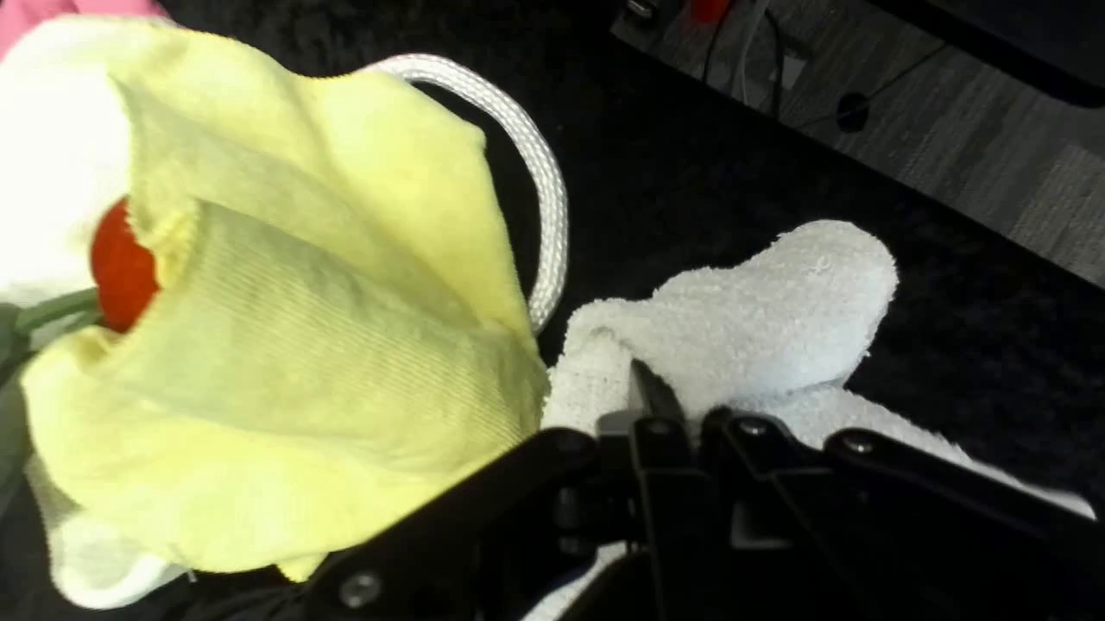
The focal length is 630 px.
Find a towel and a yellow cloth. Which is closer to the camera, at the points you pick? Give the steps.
Towel: pixel (749, 333), depth ~ 15.3 cm
Yellow cloth: pixel (320, 380), depth ~ 18.4 cm
Comparison: 15.3 < 18.4
Answer: towel
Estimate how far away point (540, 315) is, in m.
0.299
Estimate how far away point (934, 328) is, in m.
0.295
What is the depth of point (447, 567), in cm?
8.9
